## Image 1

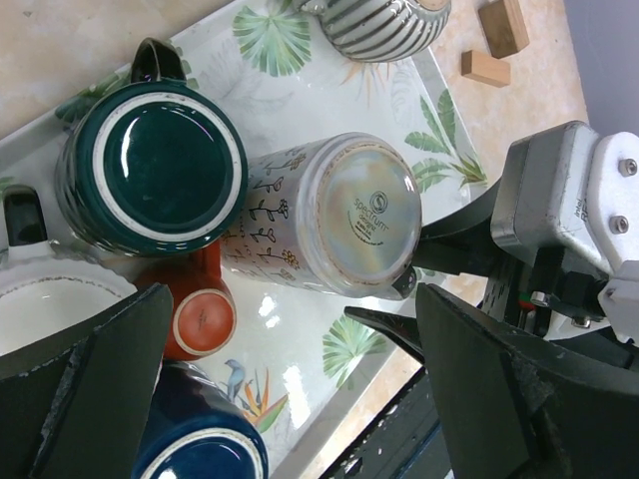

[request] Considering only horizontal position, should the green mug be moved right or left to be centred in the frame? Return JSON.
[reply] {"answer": "right"}
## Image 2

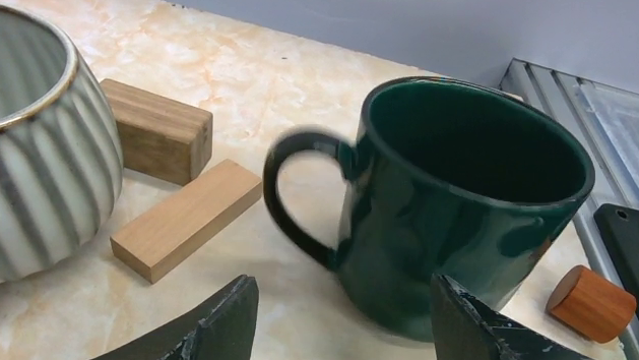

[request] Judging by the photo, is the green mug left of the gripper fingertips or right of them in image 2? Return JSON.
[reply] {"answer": "right"}
